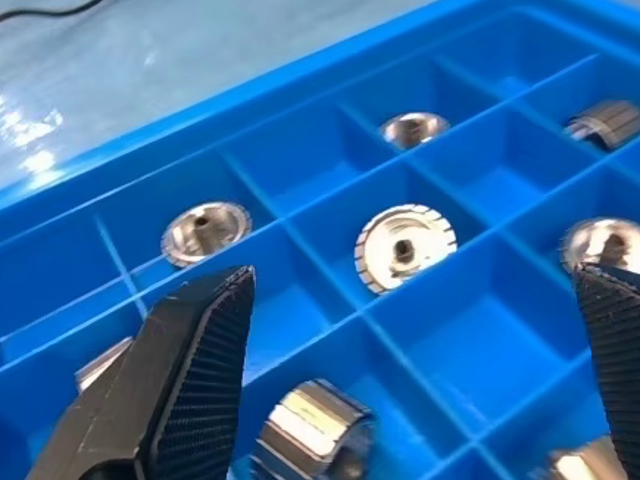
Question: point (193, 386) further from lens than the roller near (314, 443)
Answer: No

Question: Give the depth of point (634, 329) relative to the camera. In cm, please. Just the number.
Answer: 8.1

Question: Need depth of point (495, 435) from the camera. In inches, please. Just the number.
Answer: 6.2

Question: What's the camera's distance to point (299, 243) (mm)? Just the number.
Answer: 210

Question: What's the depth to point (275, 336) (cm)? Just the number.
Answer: 21.5

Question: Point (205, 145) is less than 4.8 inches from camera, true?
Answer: No

